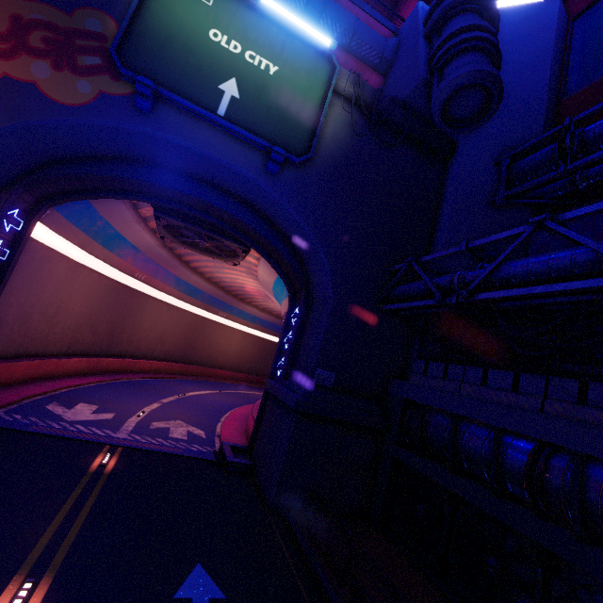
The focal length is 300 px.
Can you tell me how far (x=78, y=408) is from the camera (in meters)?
15.9

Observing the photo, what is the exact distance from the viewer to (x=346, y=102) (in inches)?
563

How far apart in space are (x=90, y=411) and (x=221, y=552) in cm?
1203

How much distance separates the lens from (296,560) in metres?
8.69

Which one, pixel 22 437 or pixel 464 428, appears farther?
pixel 22 437

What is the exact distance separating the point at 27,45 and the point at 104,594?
1567cm

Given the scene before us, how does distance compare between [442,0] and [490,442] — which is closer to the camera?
[490,442]

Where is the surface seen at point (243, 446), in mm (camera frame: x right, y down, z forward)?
(-3064, 7649, 15945)

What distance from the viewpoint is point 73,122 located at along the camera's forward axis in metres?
10.4

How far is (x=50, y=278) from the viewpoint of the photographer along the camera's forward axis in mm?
17562

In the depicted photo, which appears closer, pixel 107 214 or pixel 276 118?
pixel 276 118

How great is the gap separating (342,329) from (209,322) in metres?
31.5

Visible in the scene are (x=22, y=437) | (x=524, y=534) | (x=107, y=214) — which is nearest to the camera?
(x=524, y=534)

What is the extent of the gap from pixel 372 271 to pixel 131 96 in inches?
459

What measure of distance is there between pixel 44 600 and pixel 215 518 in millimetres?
4696

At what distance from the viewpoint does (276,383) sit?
1427 cm

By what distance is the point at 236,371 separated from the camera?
1853 inches

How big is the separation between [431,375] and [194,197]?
12848 millimetres

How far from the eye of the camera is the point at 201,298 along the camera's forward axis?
37375 mm

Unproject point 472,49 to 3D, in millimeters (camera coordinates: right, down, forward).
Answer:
(7010, -10332, 12359)

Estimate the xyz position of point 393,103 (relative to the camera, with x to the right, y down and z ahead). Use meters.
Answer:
(4.46, -9.63, 14.63)

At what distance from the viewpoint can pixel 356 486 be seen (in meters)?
12.3

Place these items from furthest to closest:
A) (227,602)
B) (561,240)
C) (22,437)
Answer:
(561,240) → (22,437) → (227,602)
